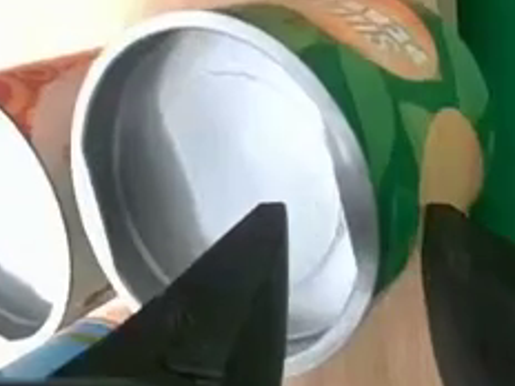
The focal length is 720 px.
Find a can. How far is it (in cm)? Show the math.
Position in the image: (271, 138)
Edge pixels: (131, 300), (403, 1)
Span in pixels = √((403 − 131)² + (300 − 1)²) = 404 px
Physical span ≈ 8.0 cm
Distance from the camera = focal length × physical span / span in pixels = 720 × 8.0 / 404 = 14.3 cm
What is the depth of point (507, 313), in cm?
7.3
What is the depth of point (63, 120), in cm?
16.1
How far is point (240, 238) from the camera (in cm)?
9.0
